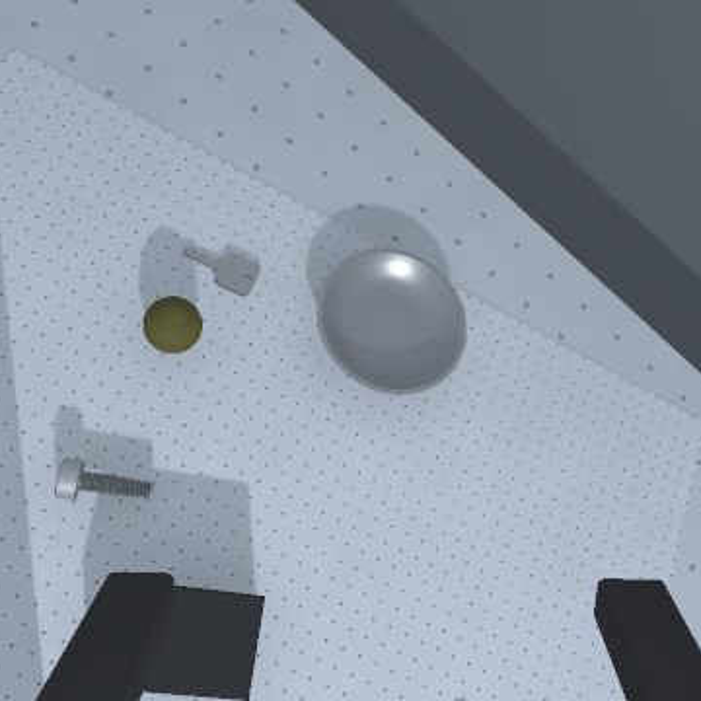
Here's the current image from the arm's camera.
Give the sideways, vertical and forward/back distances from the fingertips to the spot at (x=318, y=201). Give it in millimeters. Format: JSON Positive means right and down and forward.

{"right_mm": -45, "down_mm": -4, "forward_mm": 362}

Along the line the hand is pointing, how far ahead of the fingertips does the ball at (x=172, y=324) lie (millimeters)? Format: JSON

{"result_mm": 258}

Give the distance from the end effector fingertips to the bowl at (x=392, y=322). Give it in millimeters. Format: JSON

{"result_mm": 326}

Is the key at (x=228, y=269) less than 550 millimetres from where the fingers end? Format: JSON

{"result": true}

